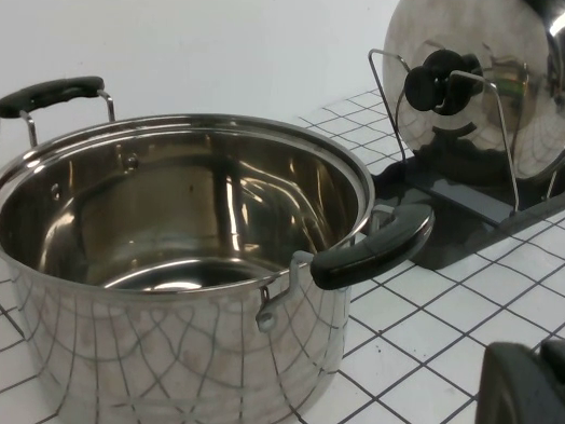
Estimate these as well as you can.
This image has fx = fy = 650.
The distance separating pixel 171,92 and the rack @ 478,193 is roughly 33.1 cm.
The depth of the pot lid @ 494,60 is 51.8 cm.
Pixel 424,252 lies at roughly 55.6 cm from the camera.
